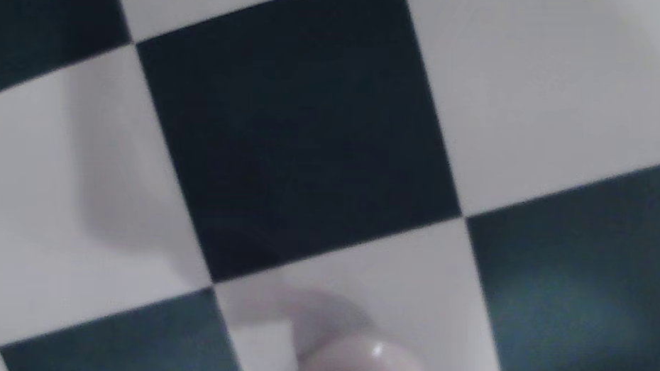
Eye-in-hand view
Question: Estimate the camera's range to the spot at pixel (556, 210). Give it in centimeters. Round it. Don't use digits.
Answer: Twelve centimetres.

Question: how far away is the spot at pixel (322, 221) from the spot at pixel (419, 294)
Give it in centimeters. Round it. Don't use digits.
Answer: Two centimetres.

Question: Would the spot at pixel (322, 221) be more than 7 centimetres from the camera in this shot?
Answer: Yes.

